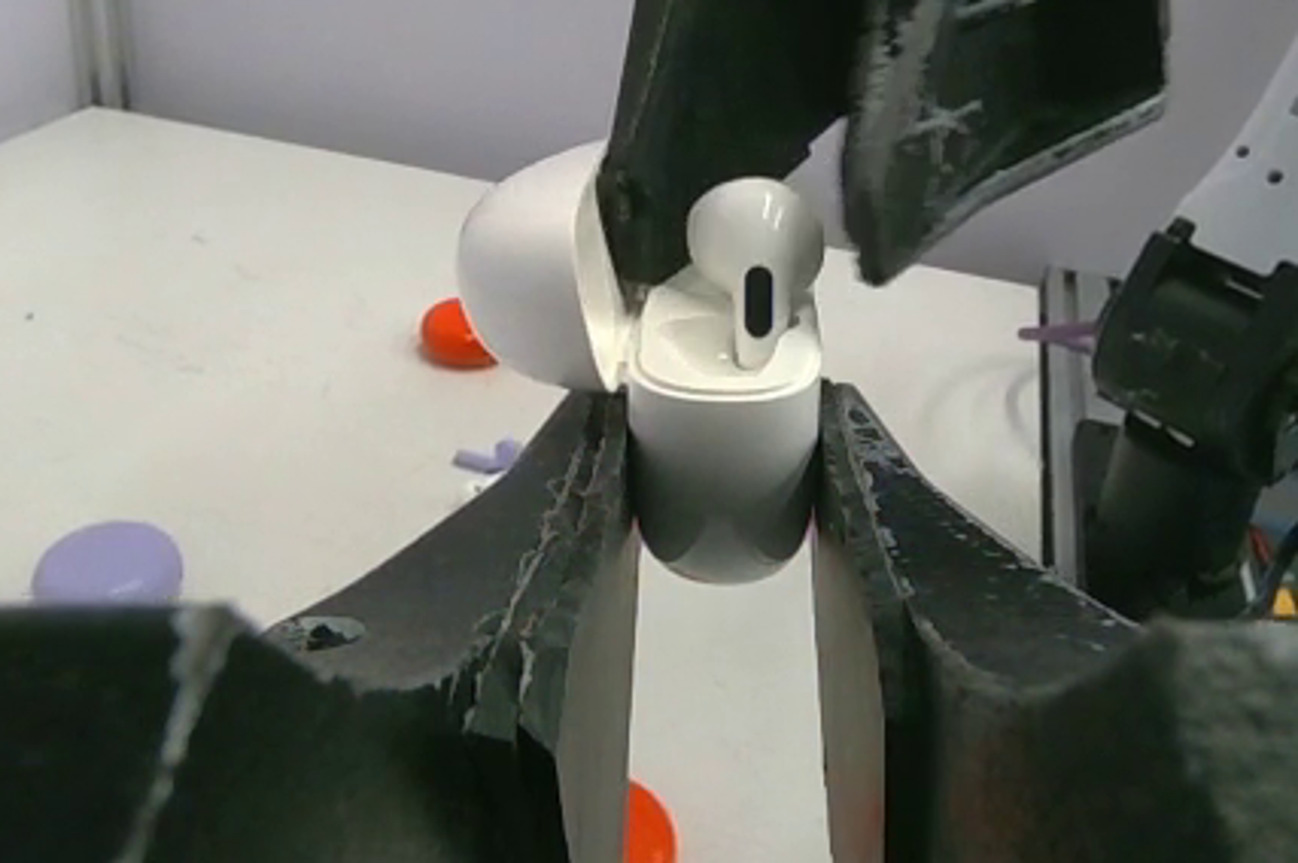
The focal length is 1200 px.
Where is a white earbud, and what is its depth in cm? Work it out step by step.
Pixel: (758, 241)
Opposite edges: (729, 180), (791, 322)
Apparent size = sqrt((791 - 729)^2 + (322 - 180)^2) = 155 px
True size ≈ 1.7 cm
Depth = focal length * true size / apparent size = 1200 * 1.7 / 155 = 13.2 cm
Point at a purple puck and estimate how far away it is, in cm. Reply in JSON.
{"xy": [123, 560], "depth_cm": 43.2}
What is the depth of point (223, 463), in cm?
51.8
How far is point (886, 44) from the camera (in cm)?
13.3
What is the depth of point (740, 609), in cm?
47.4
